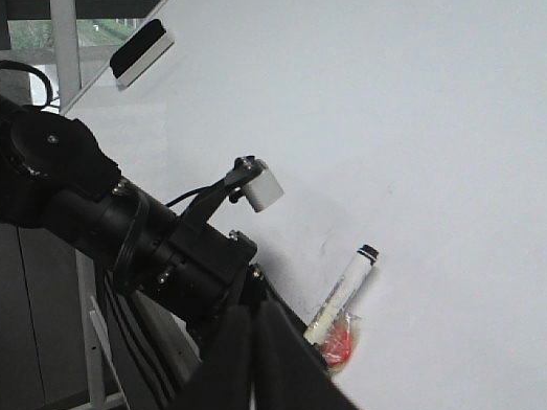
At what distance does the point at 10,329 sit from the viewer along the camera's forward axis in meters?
1.28

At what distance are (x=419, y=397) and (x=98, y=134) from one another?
2.117 ft

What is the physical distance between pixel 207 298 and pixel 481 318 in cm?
17.2

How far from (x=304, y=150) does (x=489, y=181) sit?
0.18 metres

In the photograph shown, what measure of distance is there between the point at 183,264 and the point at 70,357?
4.125ft

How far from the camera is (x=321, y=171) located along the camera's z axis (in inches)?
18.57

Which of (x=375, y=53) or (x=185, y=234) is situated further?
(x=375, y=53)

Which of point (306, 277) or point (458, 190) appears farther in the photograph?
point (306, 277)

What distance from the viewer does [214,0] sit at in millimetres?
779

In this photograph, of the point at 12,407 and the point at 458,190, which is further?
the point at 12,407

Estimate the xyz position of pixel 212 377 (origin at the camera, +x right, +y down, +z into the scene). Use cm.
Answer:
(-1.0, 2.7, 8.1)

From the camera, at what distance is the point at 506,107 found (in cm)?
39.0

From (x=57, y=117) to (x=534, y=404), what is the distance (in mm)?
316

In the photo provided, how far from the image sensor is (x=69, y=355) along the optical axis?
1.40m

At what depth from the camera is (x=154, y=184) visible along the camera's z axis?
0.64 m

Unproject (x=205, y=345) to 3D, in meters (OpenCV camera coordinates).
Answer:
(-0.045, 0.092, 0.335)

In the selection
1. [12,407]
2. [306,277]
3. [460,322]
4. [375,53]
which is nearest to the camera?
[460,322]

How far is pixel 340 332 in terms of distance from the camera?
0.36 metres

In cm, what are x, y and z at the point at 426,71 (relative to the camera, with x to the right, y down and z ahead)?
(13.3, -11.6, 45.3)

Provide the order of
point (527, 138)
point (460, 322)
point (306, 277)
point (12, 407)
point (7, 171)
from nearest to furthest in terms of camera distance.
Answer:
1. point (7, 171)
2. point (460, 322)
3. point (527, 138)
4. point (306, 277)
5. point (12, 407)

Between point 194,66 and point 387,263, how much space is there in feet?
1.49

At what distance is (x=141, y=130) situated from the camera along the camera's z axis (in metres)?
0.72

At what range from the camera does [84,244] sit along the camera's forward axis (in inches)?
12.70
